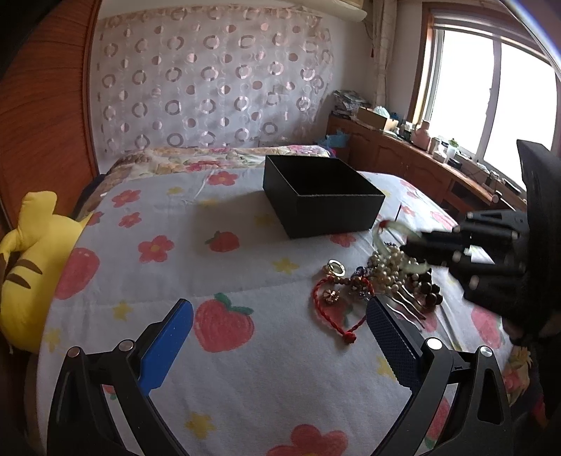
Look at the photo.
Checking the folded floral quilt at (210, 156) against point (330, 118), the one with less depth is the folded floral quilt at (210, 156).
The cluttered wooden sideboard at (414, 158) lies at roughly 1.2 m from the camera.
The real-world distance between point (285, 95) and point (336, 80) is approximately 0.6 m.
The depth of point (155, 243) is 0.2 m.
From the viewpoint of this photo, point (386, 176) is 0.5 m away.
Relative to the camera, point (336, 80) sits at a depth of 1.8 m.
